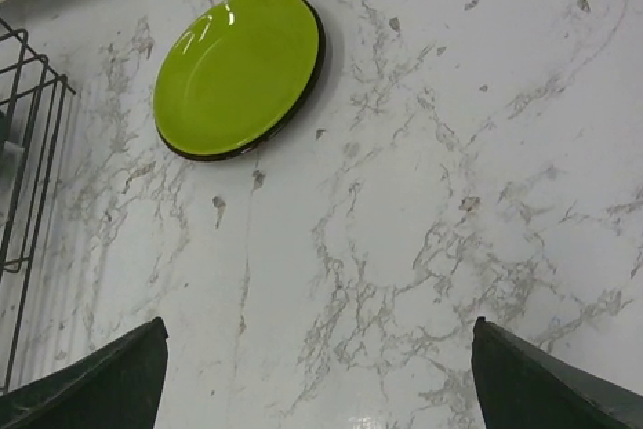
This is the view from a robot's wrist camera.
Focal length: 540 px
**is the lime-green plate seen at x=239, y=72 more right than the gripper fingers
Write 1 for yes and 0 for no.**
0

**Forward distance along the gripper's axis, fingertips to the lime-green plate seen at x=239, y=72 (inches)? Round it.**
Depth-wise, along the approach, the lime-green plate seen at x=239, y=72 lies in front of the fingers by 13 in.

